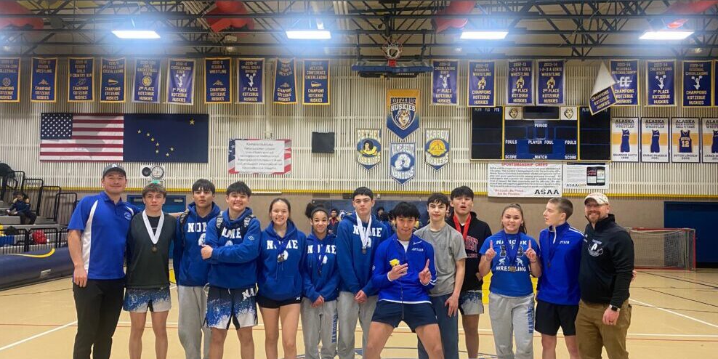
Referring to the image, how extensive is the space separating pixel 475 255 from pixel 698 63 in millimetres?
15719

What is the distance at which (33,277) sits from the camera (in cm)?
1201

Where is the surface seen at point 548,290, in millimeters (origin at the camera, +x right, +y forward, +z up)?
(1758, 4742, -1029)

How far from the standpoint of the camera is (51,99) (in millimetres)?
17395

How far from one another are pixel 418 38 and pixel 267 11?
542cm

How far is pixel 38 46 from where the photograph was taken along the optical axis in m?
18.8

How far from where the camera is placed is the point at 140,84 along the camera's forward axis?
686 inches

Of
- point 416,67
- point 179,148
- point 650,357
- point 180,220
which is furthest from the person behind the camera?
point 179,148

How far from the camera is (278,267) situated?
15.3 ft

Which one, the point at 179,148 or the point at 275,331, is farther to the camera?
the point at 179,148

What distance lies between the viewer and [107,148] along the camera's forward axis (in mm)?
18662

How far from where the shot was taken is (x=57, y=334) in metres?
7.00

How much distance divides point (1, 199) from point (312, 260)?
58.7 feet

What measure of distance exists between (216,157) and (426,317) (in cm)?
1574

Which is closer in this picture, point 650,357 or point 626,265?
point 626,265

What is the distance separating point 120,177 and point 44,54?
54.3 ft

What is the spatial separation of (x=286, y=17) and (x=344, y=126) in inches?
225

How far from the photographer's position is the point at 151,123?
1867cm

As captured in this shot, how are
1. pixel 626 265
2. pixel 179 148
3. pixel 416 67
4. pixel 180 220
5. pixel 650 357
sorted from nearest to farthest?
pixel 626 265, pixel 180 220, pixel 650 357, pixel 416 67, pixel 179 148

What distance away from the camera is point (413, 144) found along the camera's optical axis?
60.9ft

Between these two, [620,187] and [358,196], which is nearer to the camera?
[358,196]

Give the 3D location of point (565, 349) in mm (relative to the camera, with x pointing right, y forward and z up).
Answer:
(2654, 6555, -2188)

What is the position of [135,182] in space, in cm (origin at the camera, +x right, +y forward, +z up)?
(-818, 1865, -9)
